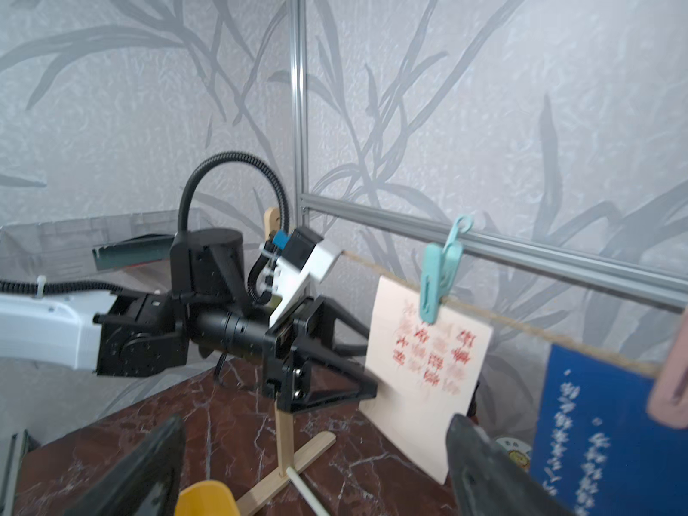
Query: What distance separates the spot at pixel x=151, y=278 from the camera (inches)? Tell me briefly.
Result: Somewhere near 25.6 in.
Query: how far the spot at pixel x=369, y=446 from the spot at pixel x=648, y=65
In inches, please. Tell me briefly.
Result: roughly 26.3 in
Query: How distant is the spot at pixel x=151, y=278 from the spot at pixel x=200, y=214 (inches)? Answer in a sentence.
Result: It's about 7.2 in.
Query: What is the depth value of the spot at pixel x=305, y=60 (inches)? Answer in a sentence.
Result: It's 29.8 in away.
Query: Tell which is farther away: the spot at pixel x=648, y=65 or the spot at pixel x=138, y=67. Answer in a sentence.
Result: It would be the spot at pixel x=138, y=67.
